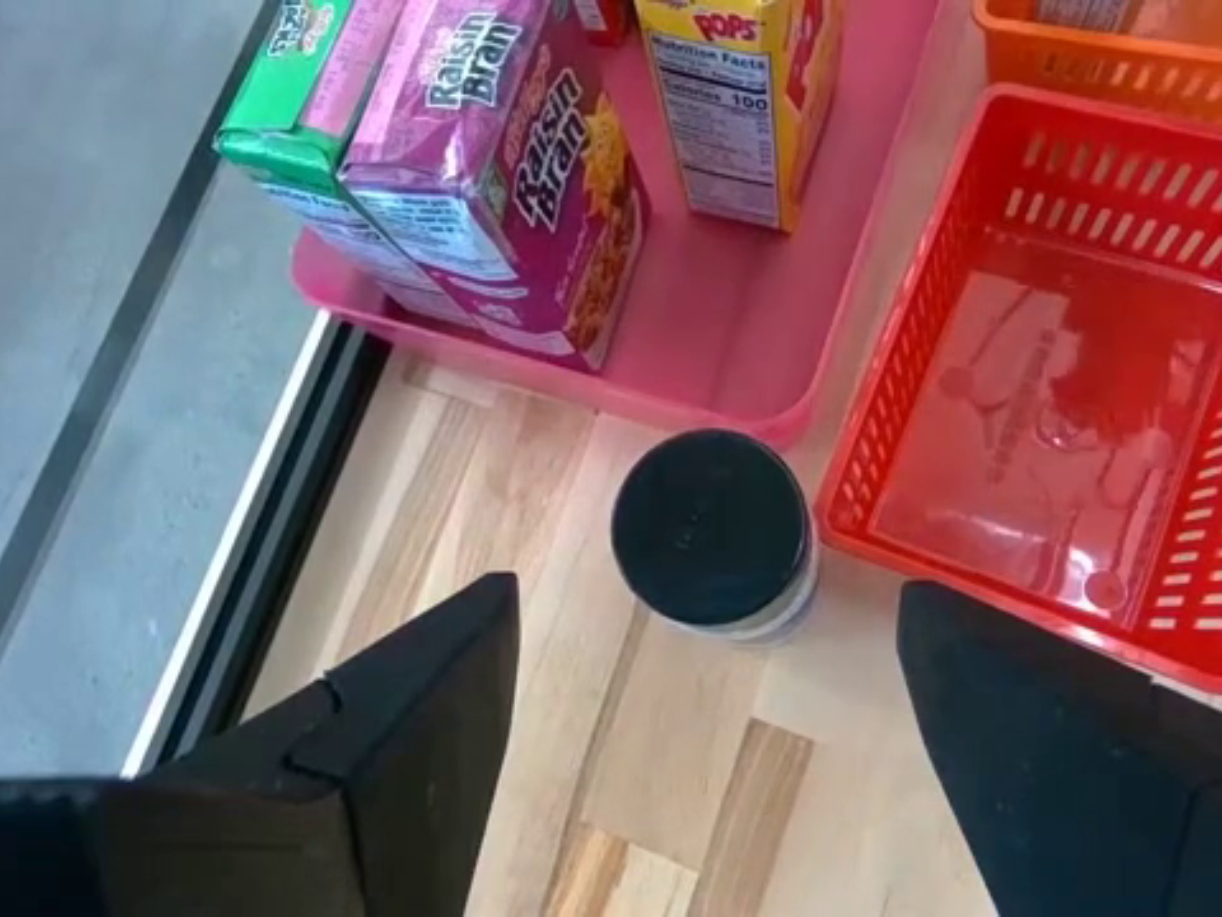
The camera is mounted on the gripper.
Operator: Relative position in the image: is the red basket at <1139, 436> right or left of the dark-lidded jar at <711, 533>?
a) left b) right
Robot: b
Operator: is a 0.8 inches opening between the fingers too small for the dark-lidded jar at <711, 533>?
a) No b) Yes
Robot: b
Operator: Would getting the red basket at <1139, 436> to the dark-lidded jar at <711, 533> involve moving it closer to the camera or farther from the camera?
a) farther b) closer
Robot: b
